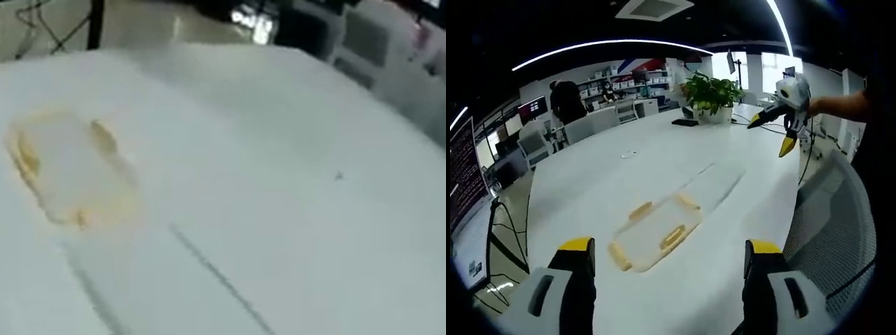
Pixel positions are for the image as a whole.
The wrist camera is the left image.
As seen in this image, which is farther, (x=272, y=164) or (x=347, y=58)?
(x=347, y=58)

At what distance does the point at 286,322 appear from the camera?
0.29 m

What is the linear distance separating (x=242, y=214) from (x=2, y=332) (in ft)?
0.88

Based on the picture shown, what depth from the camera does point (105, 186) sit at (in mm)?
352

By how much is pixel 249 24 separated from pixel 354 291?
4.62 m

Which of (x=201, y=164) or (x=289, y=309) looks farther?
(x=201, y=164)

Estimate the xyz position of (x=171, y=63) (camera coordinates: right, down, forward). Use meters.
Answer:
(-0.097, -0.213, 0.694)

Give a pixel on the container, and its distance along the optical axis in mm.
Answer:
(73, 163), 366 mm

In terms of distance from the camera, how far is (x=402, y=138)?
2.656ft

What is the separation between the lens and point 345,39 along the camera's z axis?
2.24m

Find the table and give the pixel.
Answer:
(295, 232)

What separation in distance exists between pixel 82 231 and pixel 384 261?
0.36m

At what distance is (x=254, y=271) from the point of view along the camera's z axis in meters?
0.33

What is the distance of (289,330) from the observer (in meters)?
0.28

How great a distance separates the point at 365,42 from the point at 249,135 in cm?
202.4

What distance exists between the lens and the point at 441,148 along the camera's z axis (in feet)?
2.99

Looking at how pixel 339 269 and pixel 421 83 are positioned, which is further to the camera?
pixel 421 83

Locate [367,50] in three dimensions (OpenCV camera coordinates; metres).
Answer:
(1.000, -0.787, 2.148)

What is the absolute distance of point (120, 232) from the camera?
31.1 cm
